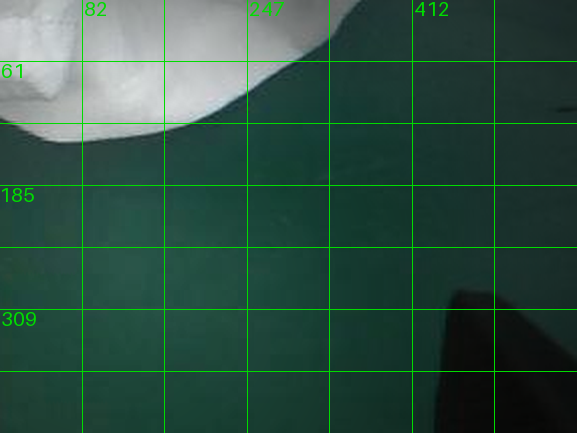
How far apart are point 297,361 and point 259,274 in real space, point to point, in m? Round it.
0.02 m.
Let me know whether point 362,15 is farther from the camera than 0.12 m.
Yes.
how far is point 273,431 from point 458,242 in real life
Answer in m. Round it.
0.06 m.
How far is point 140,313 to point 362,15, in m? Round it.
0.08 m.
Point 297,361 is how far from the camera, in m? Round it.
0.22 m.
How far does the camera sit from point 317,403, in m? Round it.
0.22 m.
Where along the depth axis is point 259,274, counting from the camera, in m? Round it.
0.21 m.
